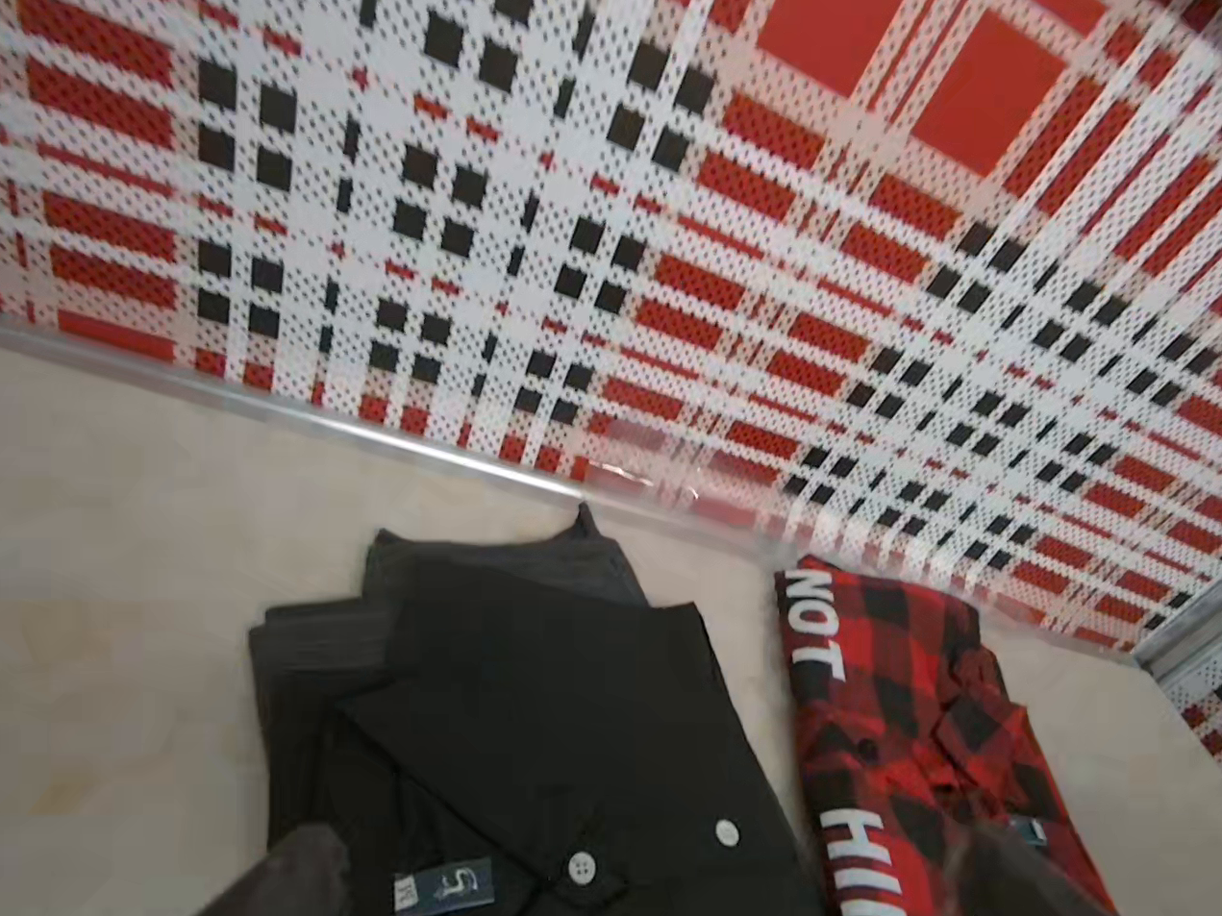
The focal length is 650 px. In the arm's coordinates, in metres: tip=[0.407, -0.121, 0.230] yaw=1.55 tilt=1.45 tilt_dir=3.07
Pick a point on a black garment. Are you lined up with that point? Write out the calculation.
Black garment: at (542, 733)
Where the gripper would land if lowered vertically: below the picture
Error right in the picture ≈ 0.027 m
Error up in the picture ≈ 0.153 m
Picture right, in the arm's axes = (cos(yaw), sin(yaw)) = (cos(1.55), sin(1.55)) = (0.021, 1.000)
Picture up, in the arm's axes = (-sin(yaw), cos(yaw)) = (-1.000, 0.021)
Move = error right × picture right + error up × picture up = 0.027 × (0.021, 1.000) + 0.153 × (-1.000, 0.021) = (-0.152, 0.030) m
Target = tip + move = (0.407, -0.121) + (-0.152, 0.030) = (0.255, -0.091) m
Length of the move = √((-0.152)² + 0.030²) = 0.155 m
Lined up (within 0.02 m)? 0.155 ≥ 0.02, so no
